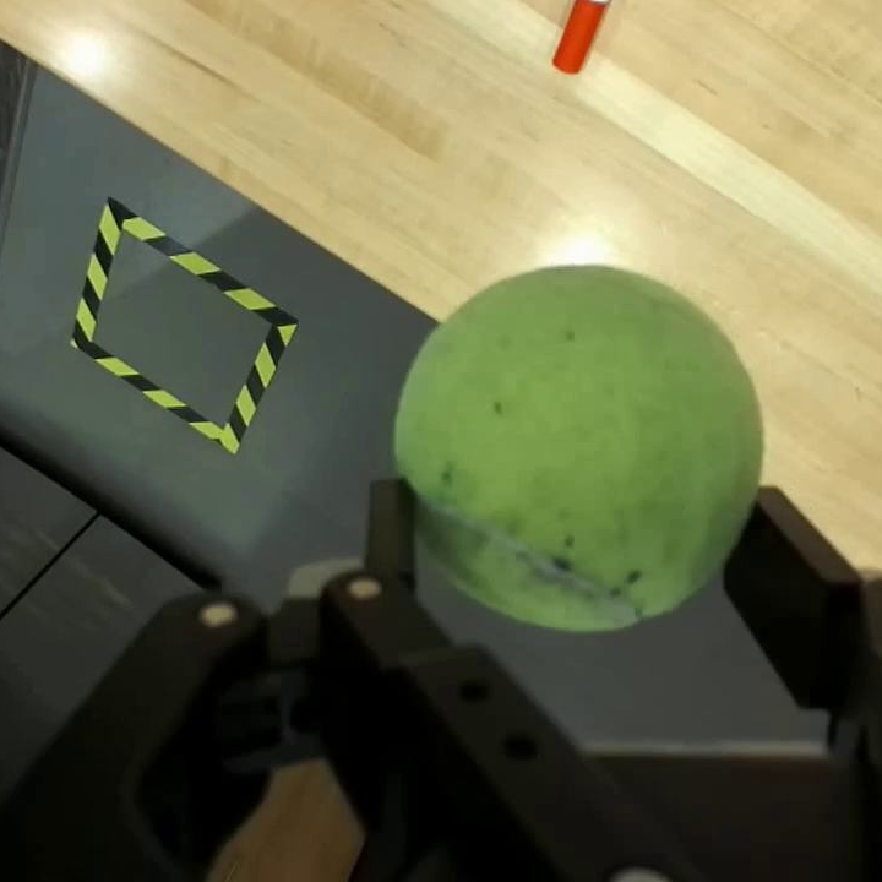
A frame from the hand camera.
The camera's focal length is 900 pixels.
Q: Edge to edge, how wide is the green tennis ball at (578, 418) in cm?
A: 5.8 cm
Q: Next: the green tennis ball at (578, 418) or the red-capped white marker at (572, 47), which is closer to the camera?
A: the green tennis ball
Q: In the actual world, the green tennis ball at (578, 418) is how far from the red-capped white marker at (572, 47) in cm?
A: 38.6 cm
